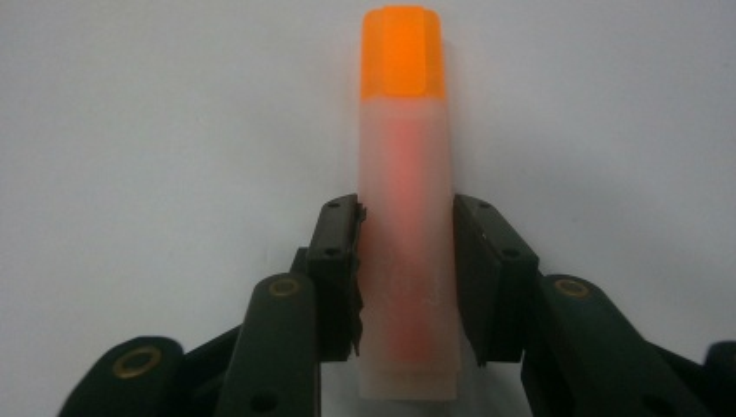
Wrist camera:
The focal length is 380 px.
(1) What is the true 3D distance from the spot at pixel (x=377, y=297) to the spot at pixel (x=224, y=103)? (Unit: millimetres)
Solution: 86 millimetres
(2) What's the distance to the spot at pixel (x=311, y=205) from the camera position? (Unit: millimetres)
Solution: 115 millimetres
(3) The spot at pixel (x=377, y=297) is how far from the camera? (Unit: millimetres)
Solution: 86 millimetres
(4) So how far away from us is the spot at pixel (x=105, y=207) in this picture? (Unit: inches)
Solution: 4.6 inches
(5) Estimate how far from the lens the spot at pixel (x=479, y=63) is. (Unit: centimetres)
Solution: 13.0 centimetres
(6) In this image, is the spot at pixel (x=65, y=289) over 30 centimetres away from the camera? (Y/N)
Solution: N
